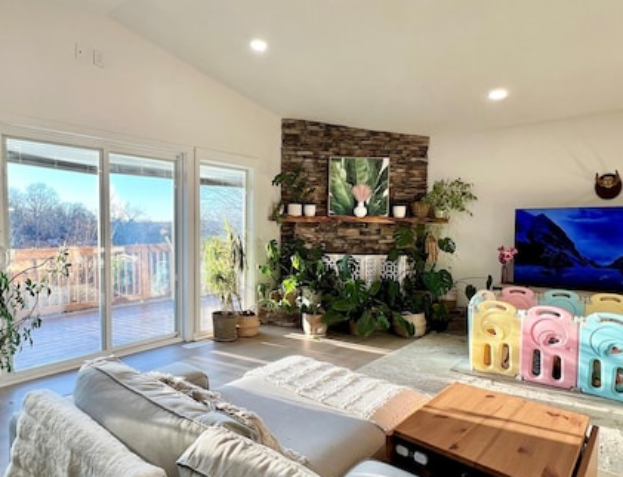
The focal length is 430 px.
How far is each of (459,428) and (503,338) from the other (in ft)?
8.06

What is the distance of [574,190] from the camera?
5.48 m

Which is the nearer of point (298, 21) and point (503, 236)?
point (298, 21)

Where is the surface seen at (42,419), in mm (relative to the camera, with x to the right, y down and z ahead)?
(-937, 630, 1374)

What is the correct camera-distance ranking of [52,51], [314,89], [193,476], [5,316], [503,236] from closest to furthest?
[193,476] → [5,316] → [52,51] → [314,89] → [503,236]

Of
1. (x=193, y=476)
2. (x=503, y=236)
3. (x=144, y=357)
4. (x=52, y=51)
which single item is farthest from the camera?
(x=503, y=236)

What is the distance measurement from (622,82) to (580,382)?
2891 millimetres

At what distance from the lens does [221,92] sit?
4.91m

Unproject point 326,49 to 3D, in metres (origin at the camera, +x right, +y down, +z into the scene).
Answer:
(0.11, -1.74, 4.06)

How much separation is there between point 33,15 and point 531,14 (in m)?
3.89

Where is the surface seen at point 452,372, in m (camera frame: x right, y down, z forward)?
(1.28, 1.26, 4.08)

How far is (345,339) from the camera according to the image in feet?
16.7

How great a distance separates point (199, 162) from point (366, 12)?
225 cm

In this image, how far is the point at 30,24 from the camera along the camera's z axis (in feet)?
10.8

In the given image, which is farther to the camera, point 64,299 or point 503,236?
point 503,236

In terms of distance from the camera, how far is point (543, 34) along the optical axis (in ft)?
12.2

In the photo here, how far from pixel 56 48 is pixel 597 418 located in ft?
16.6

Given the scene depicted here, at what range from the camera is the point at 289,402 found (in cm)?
216

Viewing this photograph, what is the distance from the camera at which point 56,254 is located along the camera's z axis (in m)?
3.55

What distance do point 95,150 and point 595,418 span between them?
4.58m

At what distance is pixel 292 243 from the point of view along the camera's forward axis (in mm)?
5755

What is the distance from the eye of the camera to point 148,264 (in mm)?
4383
